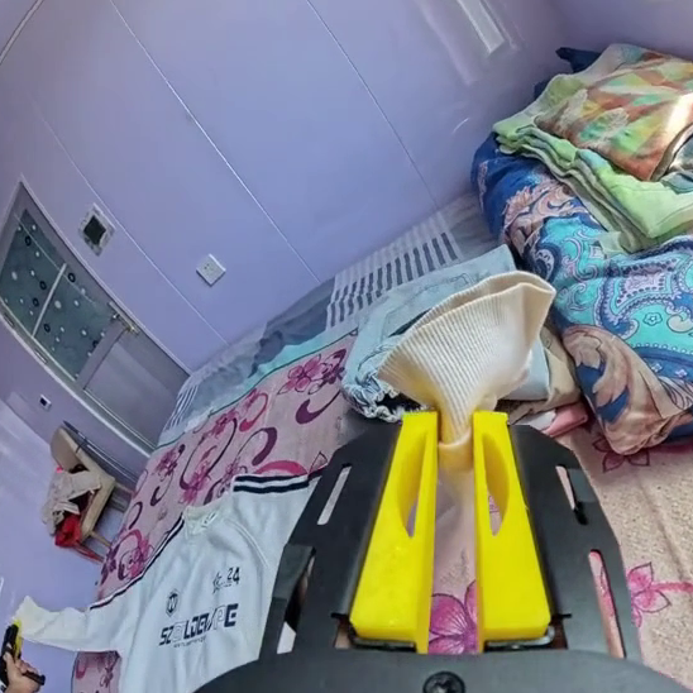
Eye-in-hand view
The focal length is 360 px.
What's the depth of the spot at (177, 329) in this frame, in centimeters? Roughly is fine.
Around 153 centimeters.

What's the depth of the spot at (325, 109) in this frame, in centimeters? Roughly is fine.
Around 104 centimeters.

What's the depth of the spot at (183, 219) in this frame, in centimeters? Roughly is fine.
Around 127 centimeters.

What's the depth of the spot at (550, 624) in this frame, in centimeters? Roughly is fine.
Around 4 centimeters.

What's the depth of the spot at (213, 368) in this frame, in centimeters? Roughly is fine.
Around 143 centimeters.

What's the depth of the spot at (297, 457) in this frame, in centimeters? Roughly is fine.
Around 58 centimeters.

